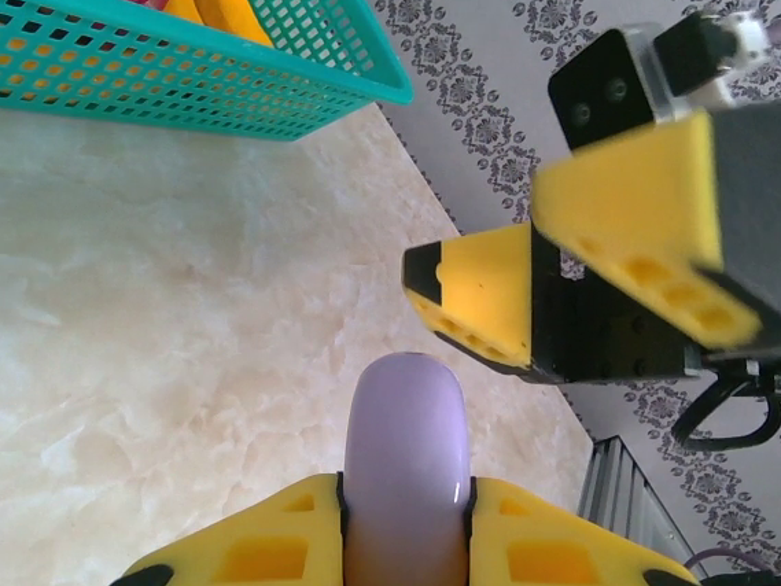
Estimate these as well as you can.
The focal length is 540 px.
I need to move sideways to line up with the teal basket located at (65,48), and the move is 15.1 cm to the left.
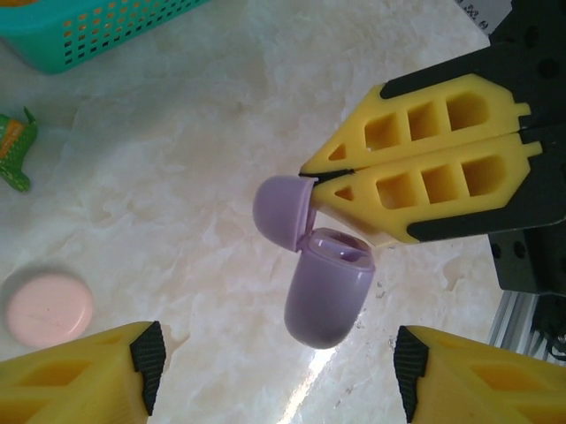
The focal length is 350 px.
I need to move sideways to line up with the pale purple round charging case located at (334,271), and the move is 1.4 cm to the right.
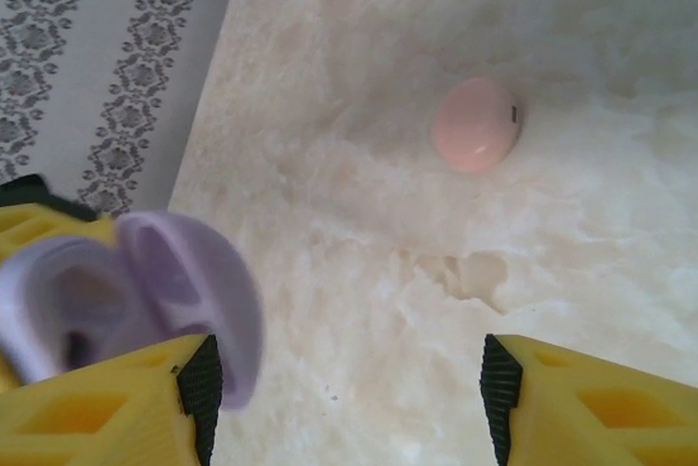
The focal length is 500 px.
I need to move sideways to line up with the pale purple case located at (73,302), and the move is 5.3 cm to the left.
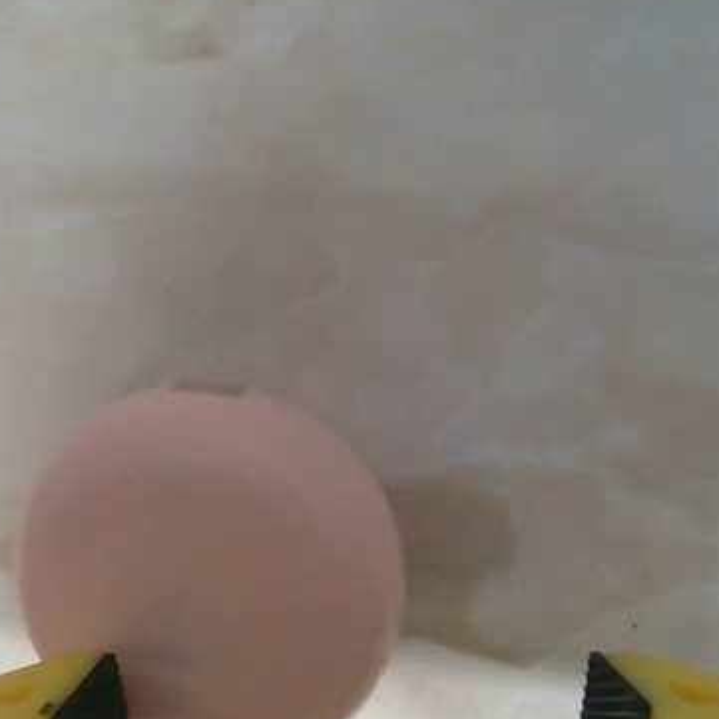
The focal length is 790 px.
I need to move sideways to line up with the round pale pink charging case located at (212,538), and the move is 1.7 cm to the left.
